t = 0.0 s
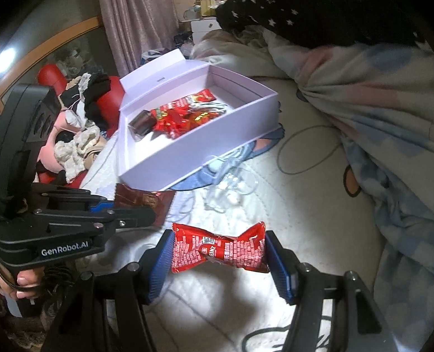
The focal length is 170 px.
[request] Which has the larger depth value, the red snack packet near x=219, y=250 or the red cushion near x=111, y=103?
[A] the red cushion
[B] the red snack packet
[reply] [A]
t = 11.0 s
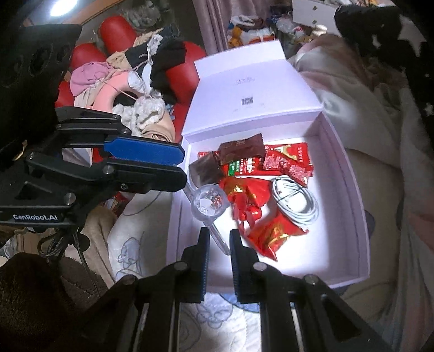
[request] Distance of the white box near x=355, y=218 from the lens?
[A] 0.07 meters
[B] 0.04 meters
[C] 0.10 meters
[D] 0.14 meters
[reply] [D]
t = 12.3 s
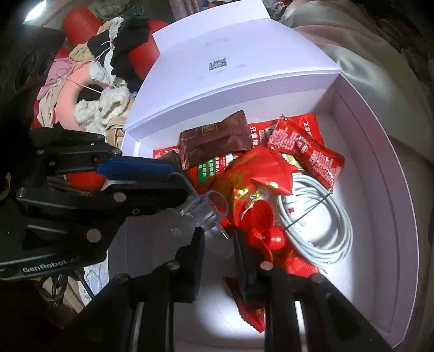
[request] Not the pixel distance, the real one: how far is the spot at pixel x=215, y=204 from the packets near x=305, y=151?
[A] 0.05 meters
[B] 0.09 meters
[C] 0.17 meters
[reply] [B]
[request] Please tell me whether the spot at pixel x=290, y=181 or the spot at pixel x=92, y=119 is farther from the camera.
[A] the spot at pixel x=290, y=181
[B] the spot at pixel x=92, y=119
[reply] [B]
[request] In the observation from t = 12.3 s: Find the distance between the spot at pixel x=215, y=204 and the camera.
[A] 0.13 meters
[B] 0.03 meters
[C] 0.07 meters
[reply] [A]
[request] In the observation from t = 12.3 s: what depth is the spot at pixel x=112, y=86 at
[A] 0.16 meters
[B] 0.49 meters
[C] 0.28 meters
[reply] [B]
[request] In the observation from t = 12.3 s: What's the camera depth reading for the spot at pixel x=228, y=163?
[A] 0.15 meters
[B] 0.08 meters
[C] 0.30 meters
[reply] [A]
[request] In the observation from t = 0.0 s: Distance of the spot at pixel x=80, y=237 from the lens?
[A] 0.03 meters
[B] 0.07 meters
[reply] [B]
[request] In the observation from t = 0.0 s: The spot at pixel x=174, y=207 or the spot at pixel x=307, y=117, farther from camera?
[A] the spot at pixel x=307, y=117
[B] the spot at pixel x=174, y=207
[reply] [A]
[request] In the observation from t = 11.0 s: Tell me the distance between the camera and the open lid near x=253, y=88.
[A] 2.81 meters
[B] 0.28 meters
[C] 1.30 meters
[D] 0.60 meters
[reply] [B]
